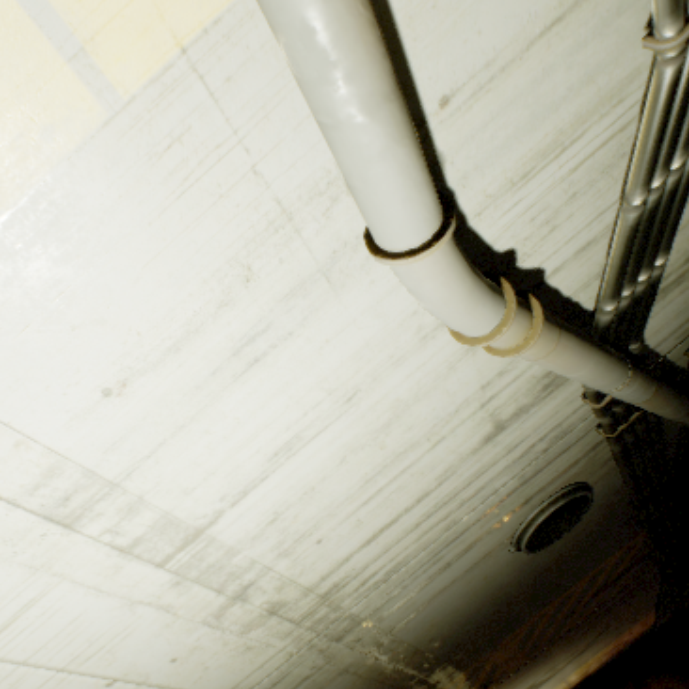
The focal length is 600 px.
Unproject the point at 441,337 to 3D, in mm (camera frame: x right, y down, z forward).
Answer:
(454, -15, 3030)

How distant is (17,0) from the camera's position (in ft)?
4.52

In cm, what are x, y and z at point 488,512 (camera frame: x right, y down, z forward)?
(108, 131, 468)

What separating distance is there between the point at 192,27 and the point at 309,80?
33 cm

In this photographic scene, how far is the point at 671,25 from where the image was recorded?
2463mm

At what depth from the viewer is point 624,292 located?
3473 millimetres

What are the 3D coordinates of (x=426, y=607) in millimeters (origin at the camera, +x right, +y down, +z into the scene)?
(711, 2330, 5222)

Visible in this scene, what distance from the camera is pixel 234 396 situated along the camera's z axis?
2453mm

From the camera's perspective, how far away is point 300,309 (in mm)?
2397

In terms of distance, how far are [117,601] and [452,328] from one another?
208 cm

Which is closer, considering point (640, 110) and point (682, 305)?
point (640, 110)

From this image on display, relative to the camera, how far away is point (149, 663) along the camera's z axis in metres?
3.28

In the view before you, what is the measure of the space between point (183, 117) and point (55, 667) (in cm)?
275

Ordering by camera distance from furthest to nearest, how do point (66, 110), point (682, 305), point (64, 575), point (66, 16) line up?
point (682, 305), point (64, 575), point (66, 110), point (66, 16)

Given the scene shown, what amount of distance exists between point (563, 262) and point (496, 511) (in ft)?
7.43

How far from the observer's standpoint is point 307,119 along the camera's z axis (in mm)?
1970

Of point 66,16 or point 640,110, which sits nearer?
point 66,16

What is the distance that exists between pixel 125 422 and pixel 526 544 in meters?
4.30

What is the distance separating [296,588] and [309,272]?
232 centimetres

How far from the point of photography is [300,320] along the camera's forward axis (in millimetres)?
2430

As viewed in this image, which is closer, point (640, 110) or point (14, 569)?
point (14, 569)

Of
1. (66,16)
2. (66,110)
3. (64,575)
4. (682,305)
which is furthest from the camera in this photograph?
(682,305)

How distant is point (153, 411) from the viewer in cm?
225
